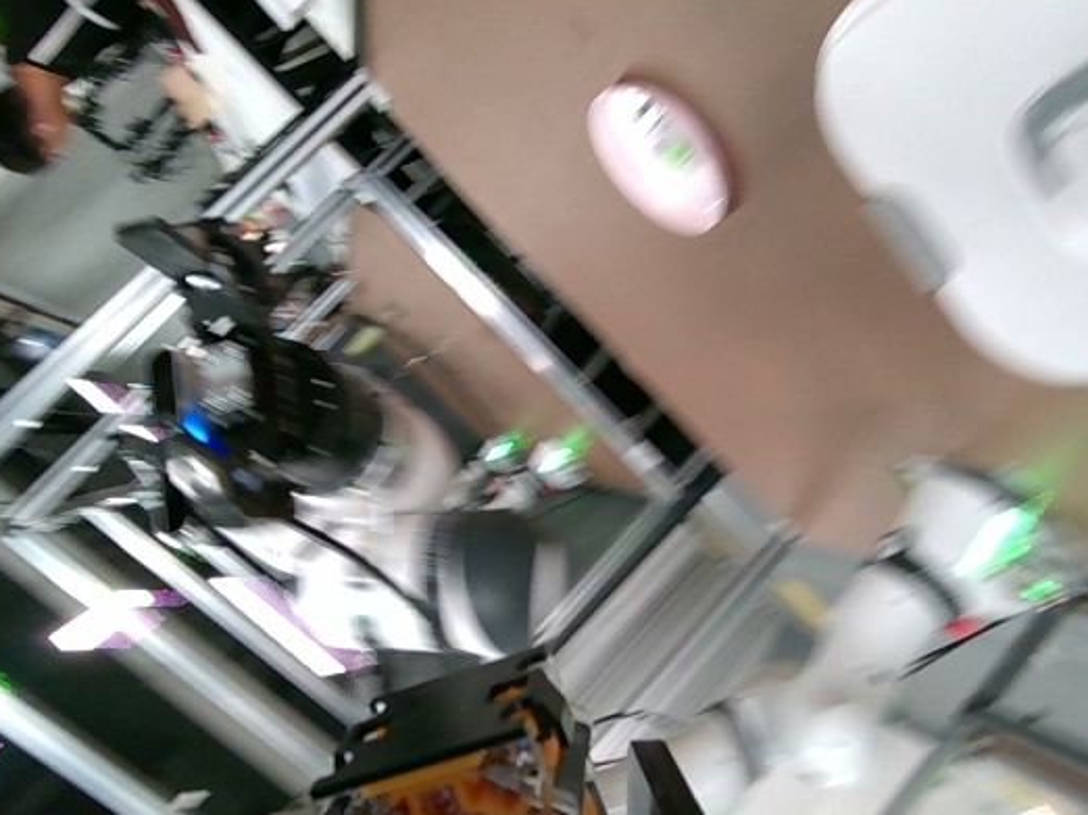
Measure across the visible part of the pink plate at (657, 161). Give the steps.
Physical size ≈ 18.1 cm
Edges: (609, 86), (714, 226)
Apparent size = sqrt((714 - 609)^2 + (226 - 86)^2) = 175 px
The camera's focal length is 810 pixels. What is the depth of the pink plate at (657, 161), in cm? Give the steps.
Distance = focal length * physical size / apparent size = 810 * 18.1 / 175 = 83.8 cm
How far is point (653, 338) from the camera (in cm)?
133.9
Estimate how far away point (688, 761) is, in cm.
80.6
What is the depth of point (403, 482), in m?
0.489
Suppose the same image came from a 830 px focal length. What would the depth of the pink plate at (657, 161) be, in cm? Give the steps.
Distance = focal length * physical size / apparent size = 830 * 18.1 / 175 = 85.8 cm
